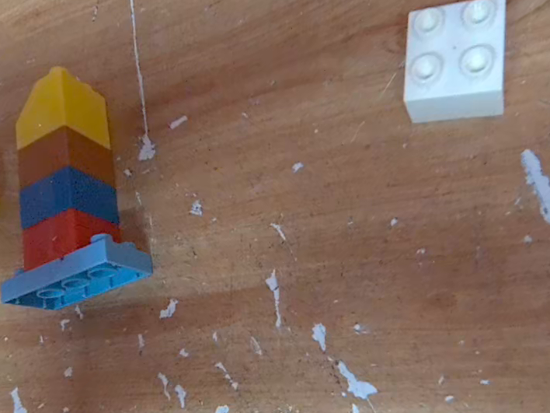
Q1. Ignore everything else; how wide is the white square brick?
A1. 0.03 meters

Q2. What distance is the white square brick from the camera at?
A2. 0.18 meters

